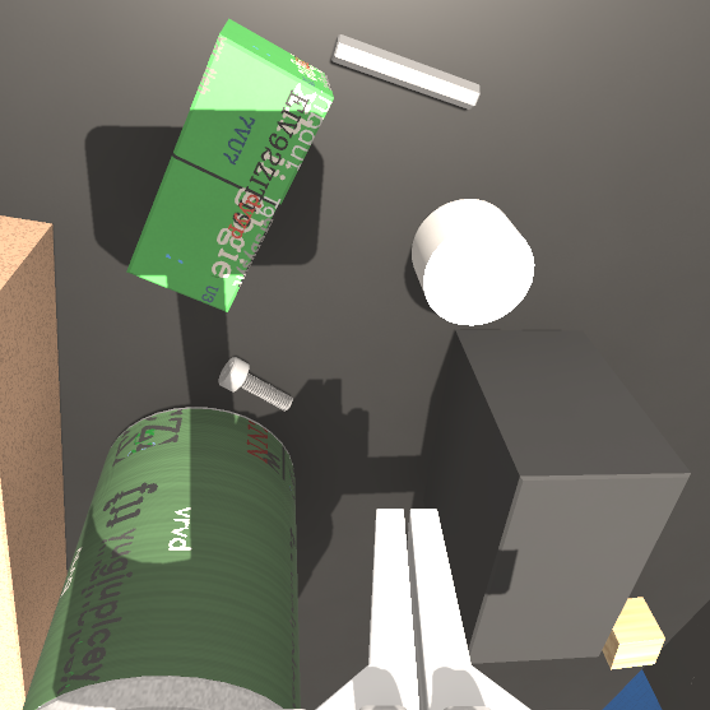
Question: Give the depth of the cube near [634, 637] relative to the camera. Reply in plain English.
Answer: The cube near [634, 637] appears at a camera distance of 31.5 centimetres.

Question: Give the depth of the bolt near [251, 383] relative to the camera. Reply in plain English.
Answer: The bolt near [251, 383] appears at a camera distance of 22.2 centimetres.

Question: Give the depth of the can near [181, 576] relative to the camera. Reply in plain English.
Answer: The can near [181, 576] appears at a camera distance of 17.0 centimetres.

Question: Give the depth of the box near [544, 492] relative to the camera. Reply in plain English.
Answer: The box near [544, 492] appears at a camera distance of 16.8 centimetres.

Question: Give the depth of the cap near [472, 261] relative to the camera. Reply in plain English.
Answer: The cap near [472, 261] appears at a camera distance of 18.8 centimetres.

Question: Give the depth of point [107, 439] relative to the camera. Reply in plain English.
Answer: Point [107, 439] appears at a camera distance of 23.9 centimetres.

